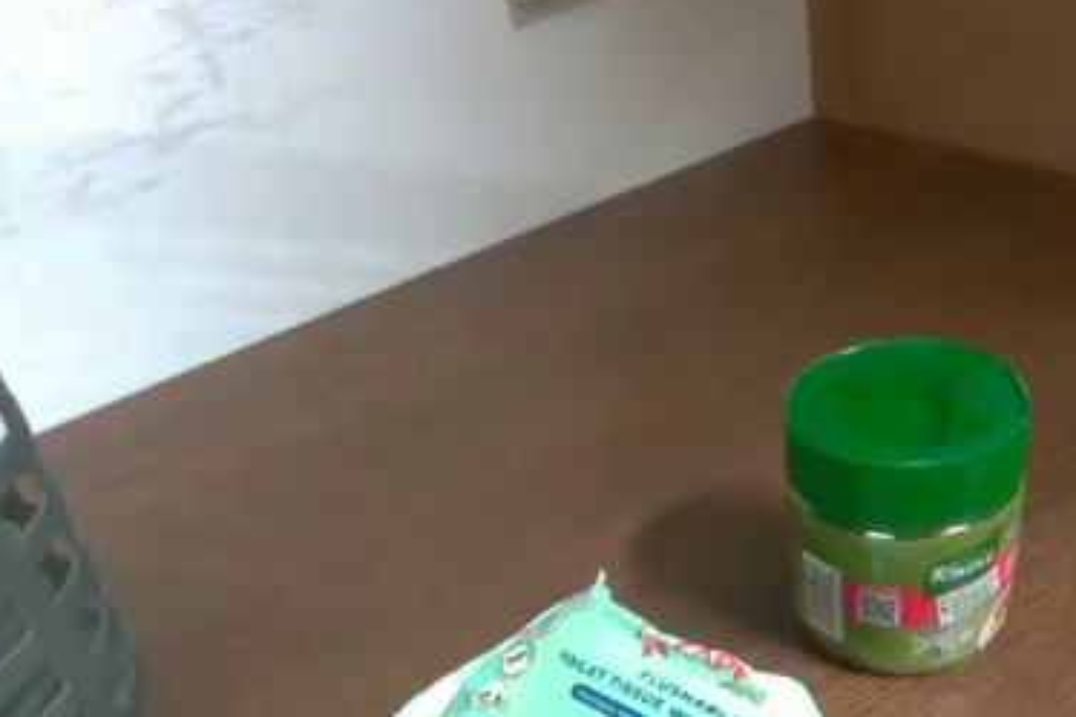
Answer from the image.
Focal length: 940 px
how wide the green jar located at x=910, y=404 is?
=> around 6.2 cm
